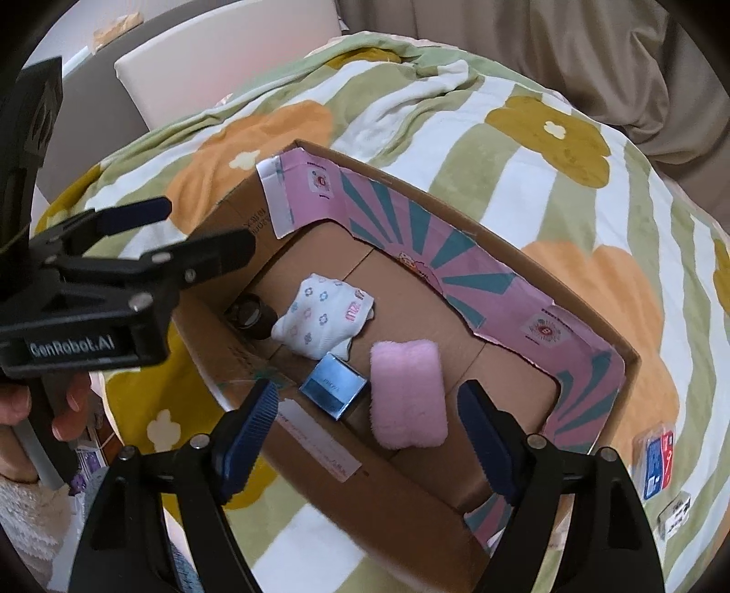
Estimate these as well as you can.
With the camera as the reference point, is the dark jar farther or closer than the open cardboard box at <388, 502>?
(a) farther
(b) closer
(a) farther
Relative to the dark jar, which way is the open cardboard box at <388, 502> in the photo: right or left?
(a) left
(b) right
(b) right
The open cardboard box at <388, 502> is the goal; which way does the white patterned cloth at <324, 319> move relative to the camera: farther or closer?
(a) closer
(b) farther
(a) closer
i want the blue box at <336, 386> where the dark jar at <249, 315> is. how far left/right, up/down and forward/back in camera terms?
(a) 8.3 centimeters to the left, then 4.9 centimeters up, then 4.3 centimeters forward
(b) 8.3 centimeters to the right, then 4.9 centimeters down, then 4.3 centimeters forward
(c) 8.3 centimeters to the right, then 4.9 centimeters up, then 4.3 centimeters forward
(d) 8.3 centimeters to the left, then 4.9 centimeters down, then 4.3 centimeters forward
(a) 8.3 centimeters to the left, then 4.9 centimeters up, then 4.3 centimeters forward
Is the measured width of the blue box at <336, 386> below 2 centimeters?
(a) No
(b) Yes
(a) No
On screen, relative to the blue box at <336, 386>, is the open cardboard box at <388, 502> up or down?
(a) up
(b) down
(b) down
